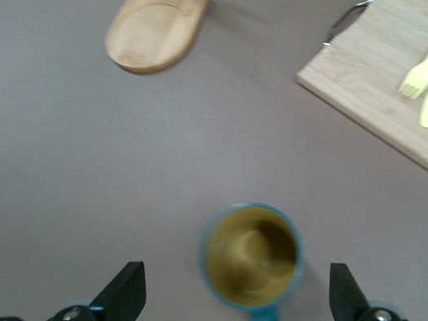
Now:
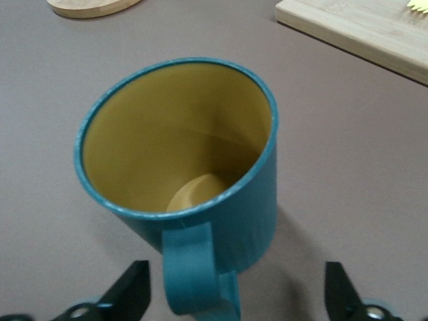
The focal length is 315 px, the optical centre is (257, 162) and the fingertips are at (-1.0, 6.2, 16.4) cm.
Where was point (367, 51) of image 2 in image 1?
[368, 125]
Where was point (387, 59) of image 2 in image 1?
[381, 135]
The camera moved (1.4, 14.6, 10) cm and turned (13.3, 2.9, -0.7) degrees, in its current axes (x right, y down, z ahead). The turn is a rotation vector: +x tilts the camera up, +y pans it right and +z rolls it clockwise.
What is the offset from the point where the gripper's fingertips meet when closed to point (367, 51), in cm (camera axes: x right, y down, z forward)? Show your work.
Same point in image 1: (368, 125)
Lens distortion: small
Without the rotation = (368, 125) rotated by (-13.3, -2.9, 0.7) degrees = (350, 200)
Parallax in y = 200 - 51 = 149 px
Pixels from centre = 200 - 162 = 38 px
Depth = (focal length * move down - pixels from centre * move ahead) / parallax = (315 * 14.6 - 38 * 10) / 149 = (4599 - 380) / 149 = 4219 / 149 = 28.3 cm
Right of the camera = (x - centre x) * depth / focal length = (367 - 257) * 28.3 / 315 = 9.9 cm
Down from the camera = (y - centre y) * depth / focal length = (51 - 162) * 28.3 / 315 = -10.0 cm
From the fingertips = (right, down, depth) - fingertips = (9.9, -10.0, 28.3) - (-1.0, 6.2, 16.4) = (10.9, -16.2, 11.9) cm
Between the fingers? no
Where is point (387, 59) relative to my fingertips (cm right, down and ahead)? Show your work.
Same point in image 1: (381, 135)
Lens distortion: small
Without the rotation = (381, 135) rotated by (-13.3, -2.9, 0.7) degrees = (364, 210)
Parallax in y = 210 - 59 = 151 px
Pixels from centre = 210 - 162 = 48 px
Depth = (focal length * move down - pixels from centre * move ahead) / parallax = (315 * 14.6 - 48 * 10) / 151 = (4599 - 480) / 151 = 4119 / 151 = 27.3 cm
Right of the camera = (x - centre x) * depth / focal length = (387 - 257) * 27.3 / 315 = 11.3 cm
Down from the camera = (y - centre y) * depth / focal length = (59 - 162) * 27.3 / 315 = -8.9 cm
From the fingertips = (right, down, depth) - fingertips = (11.3, -8.9, 27.3) - (-1.0, 6.2, 16.4) = (12.3, -15.1, 10.9) cm
Between the fingers? no
